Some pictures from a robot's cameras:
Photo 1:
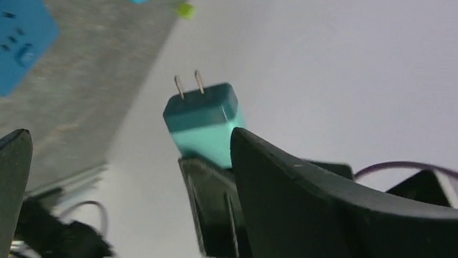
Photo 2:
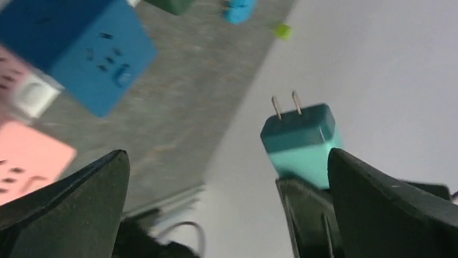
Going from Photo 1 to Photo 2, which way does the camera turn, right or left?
left

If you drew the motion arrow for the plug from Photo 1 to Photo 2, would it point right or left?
right

